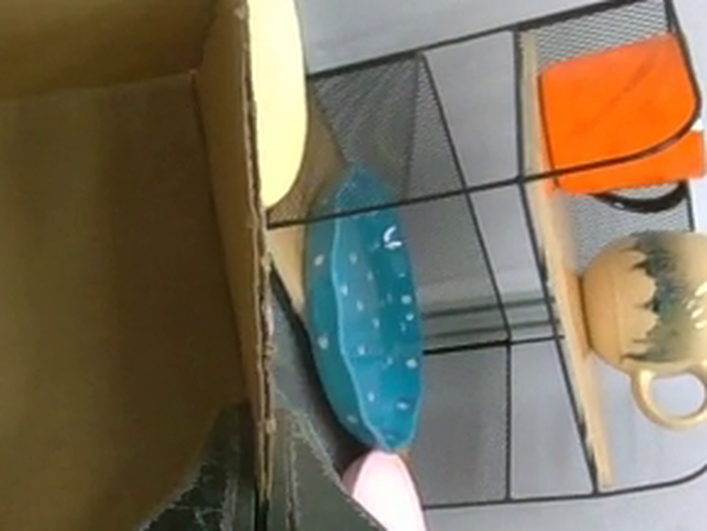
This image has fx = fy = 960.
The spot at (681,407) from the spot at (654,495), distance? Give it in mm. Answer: 104
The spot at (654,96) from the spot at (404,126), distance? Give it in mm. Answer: 175
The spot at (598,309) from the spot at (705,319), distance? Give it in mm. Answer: 68
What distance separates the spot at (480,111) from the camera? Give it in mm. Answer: 687
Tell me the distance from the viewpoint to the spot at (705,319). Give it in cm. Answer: 64.1
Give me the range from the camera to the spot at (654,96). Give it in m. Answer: 0.555
